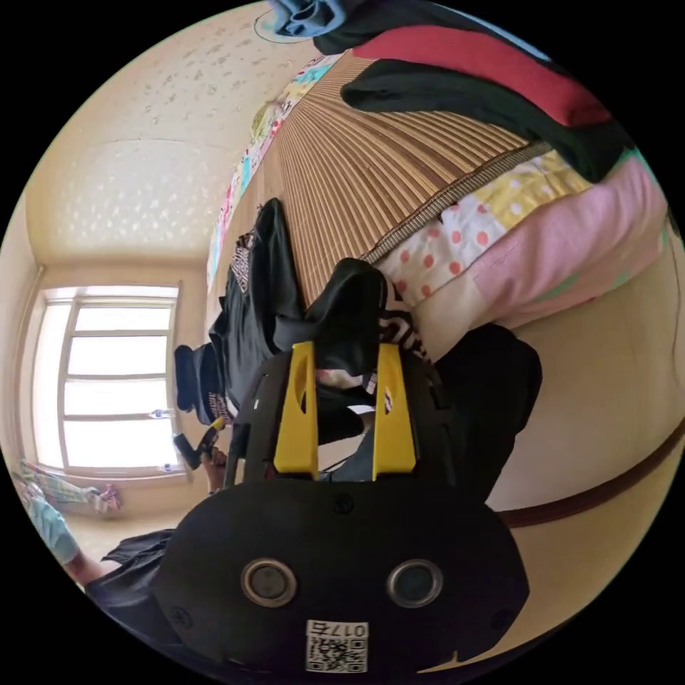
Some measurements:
Find which of point (310, 253) and point (181, 234) lies farther from the camera.
A) point (181, 234)
B) point (310, 253)
A)
Find which of point (179, 459) and point (176, 302) lies farther from the camera.
A) point (176, 302)
B) point (179, 459)
A)
Find which of point (209, 233) and point (188, 375) lies farther from the camera.
A) point (209, 233)
B) point (188, 375)
A)
